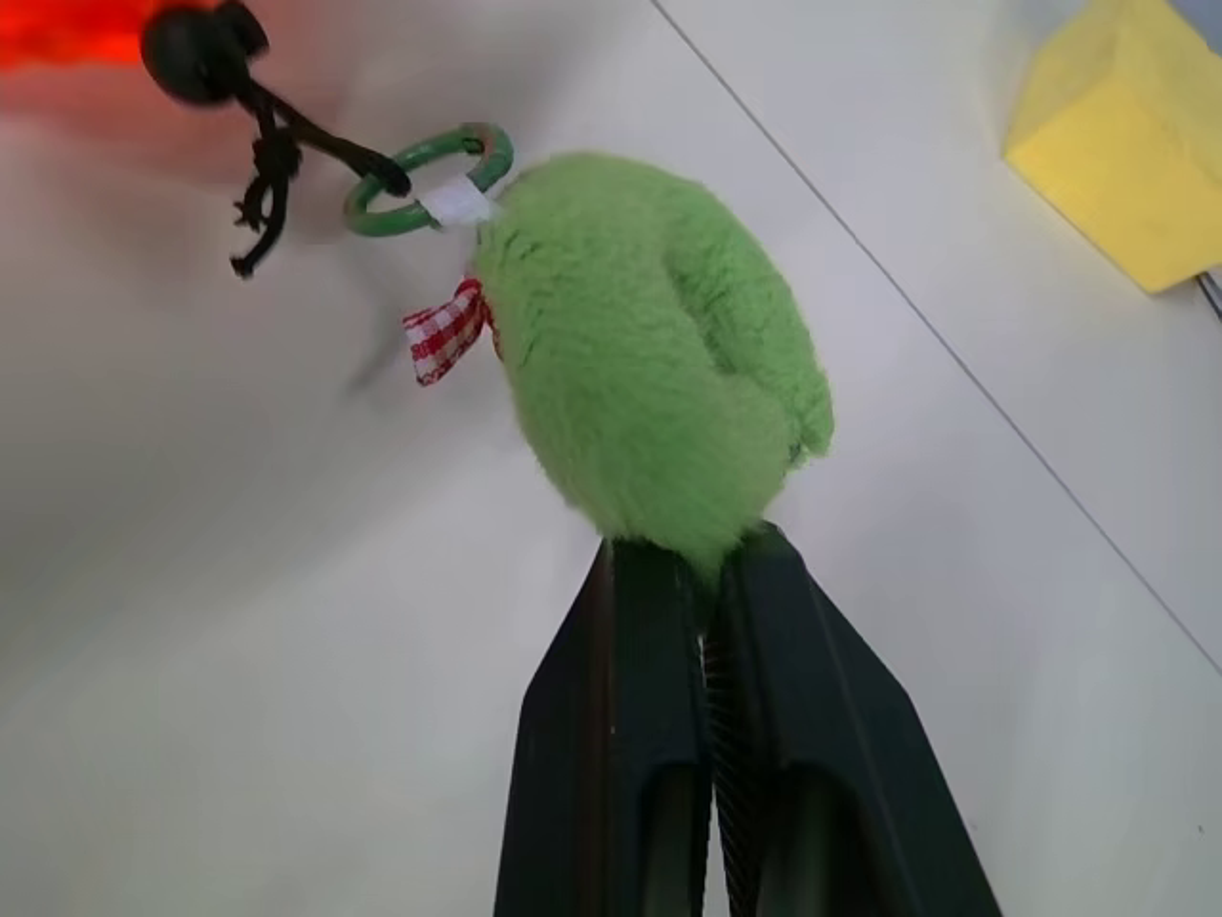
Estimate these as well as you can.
The real-world width of the fluffy green charm at x=669, y=381 is close to 5 centimeters.
The fluffy green charm at x=669, y=381 appears at a camera distance of 8 centimeters.
